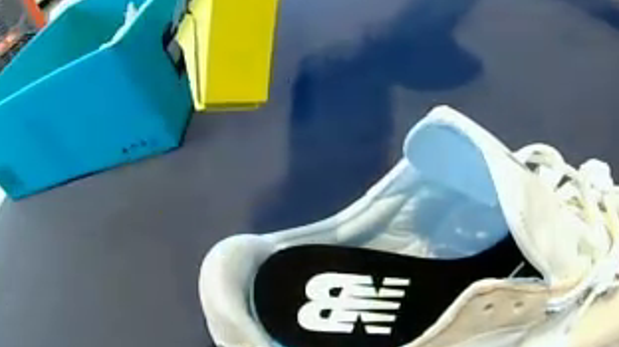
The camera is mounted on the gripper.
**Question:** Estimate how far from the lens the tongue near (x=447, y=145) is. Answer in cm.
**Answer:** 16.2 centimeters.

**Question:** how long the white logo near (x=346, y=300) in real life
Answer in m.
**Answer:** 0.041 meters.

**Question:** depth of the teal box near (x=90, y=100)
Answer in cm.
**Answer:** 36.0 centimeters.

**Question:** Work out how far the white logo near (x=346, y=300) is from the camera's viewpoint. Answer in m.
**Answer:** 0.188 meters.

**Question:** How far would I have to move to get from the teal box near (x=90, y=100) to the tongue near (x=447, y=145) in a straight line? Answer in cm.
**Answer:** 37.5 centimeters.

